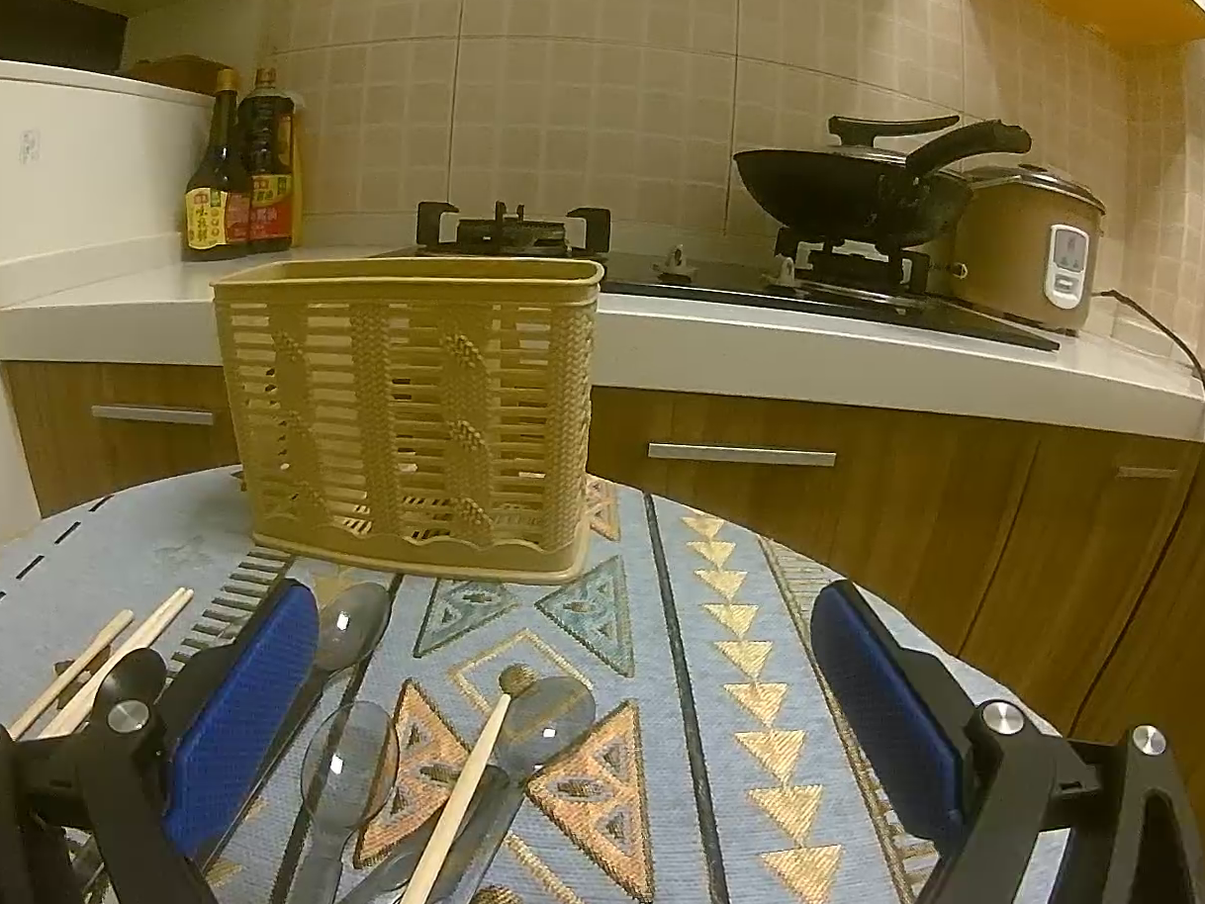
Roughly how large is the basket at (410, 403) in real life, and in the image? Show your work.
Real span ≈ 16.2 cm
Opposite edges: (390, 568), (409, 257)
Span in pixels = sqrt((409 - 390)^2 + (568 - 257)^2) = 312 px
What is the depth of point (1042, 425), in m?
0.42
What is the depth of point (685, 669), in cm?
23.5
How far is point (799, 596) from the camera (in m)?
0.28
